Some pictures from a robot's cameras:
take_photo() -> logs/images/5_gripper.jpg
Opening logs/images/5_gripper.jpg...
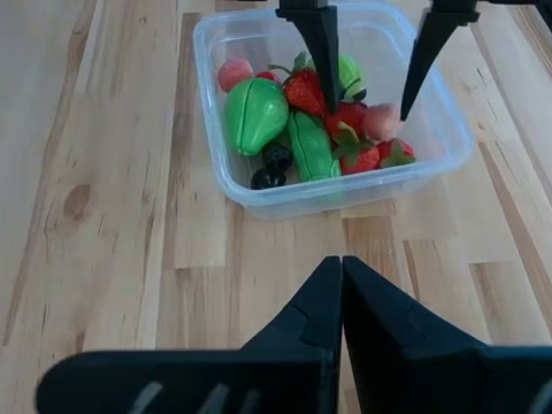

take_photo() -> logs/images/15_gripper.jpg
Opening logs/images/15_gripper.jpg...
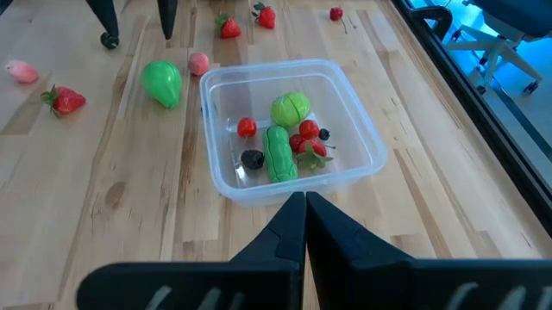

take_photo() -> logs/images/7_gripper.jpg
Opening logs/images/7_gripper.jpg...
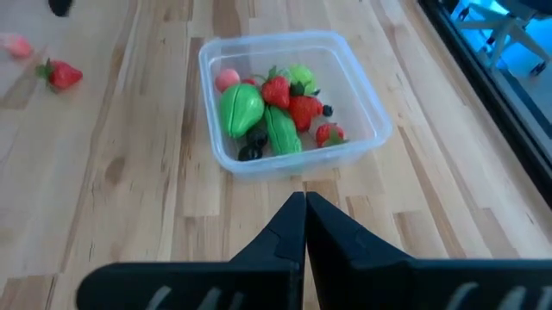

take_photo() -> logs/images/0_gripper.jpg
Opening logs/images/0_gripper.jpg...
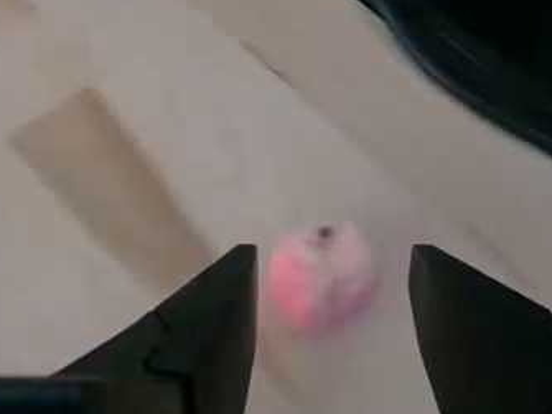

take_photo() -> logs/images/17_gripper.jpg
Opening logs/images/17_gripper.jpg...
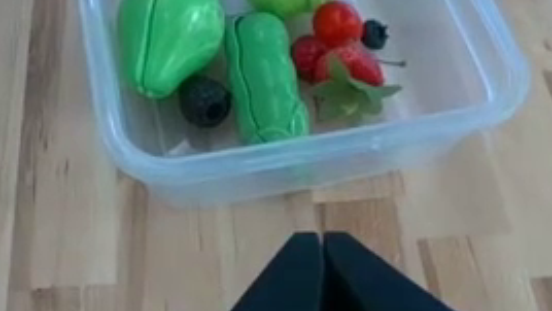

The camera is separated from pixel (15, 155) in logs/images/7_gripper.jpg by 29.4 cm.
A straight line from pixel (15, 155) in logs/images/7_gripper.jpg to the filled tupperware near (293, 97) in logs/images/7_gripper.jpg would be 30.8 cm long.
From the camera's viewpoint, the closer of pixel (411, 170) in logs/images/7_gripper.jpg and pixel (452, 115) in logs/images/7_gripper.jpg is pixel (411, 170) in logs/images/7_gripper.jpg.
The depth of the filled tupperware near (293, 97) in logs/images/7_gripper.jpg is 33.6 cm.
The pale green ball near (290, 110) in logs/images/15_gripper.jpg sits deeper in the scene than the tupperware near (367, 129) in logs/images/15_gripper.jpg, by 4.5 cm.
